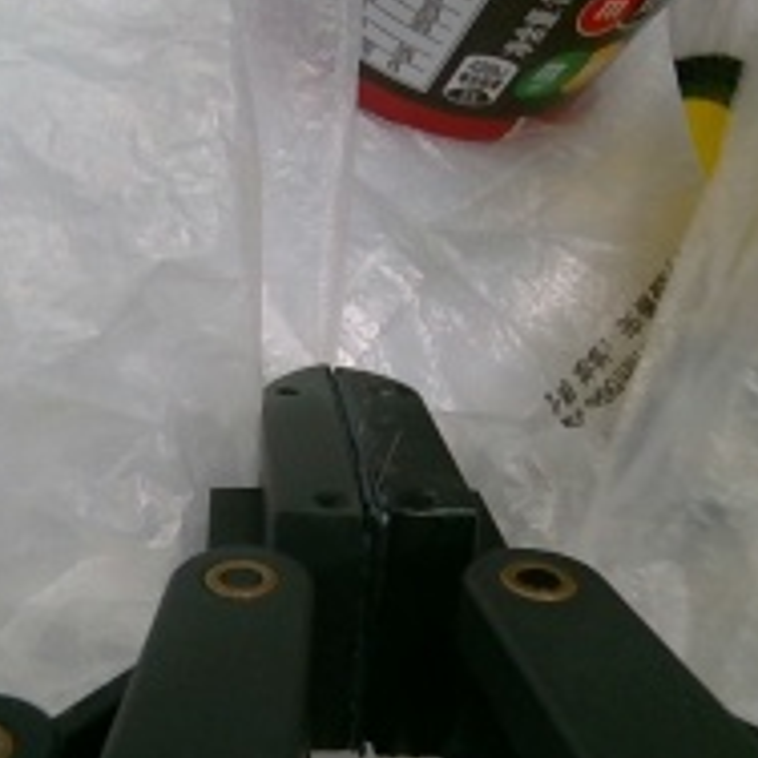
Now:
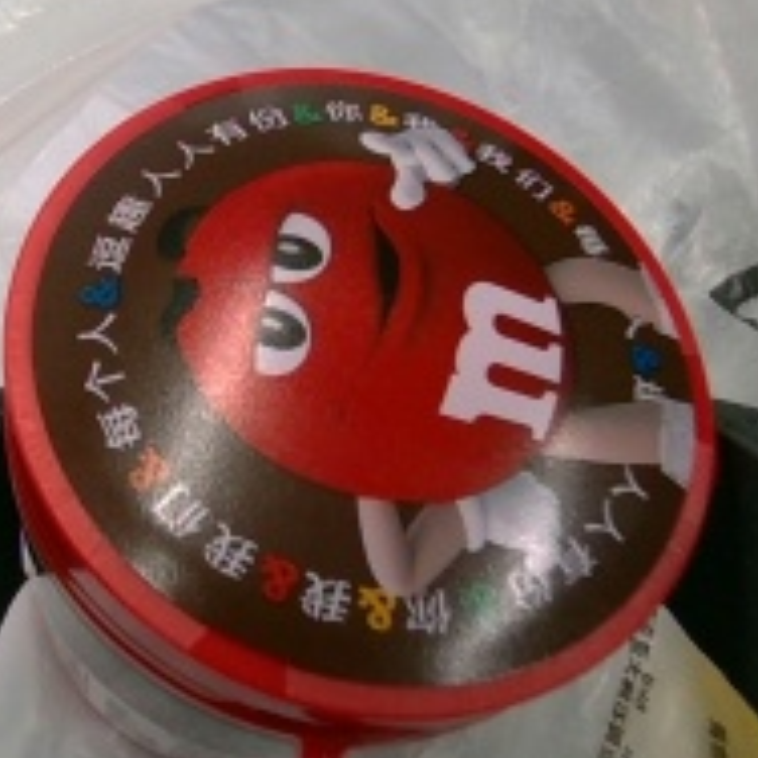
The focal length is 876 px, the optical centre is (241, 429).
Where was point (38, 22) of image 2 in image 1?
out of view
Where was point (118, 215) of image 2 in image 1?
moved
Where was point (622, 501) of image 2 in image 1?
moved
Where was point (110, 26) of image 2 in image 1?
out of view
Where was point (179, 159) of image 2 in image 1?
moved
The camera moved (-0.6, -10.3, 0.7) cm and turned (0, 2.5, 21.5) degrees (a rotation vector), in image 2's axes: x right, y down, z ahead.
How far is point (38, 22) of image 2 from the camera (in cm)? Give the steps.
Match in image 1: out of view, so can't triangulate
Depth by eye ~ 18.7 cm
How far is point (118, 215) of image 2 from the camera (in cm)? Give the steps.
Match in image 1: it moved, so can't triangulate
Depth by eye ~ 7.7 cm
